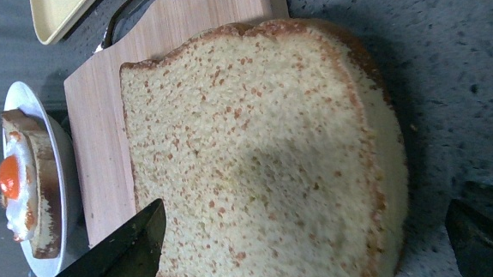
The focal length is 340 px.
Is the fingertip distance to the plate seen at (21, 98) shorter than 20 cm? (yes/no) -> No.
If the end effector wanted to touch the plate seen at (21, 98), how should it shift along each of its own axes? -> Left by 25.9 cm, then down by 7.1 cm, then forward by 23.5 cm.
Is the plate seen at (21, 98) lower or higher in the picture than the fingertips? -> Higher.
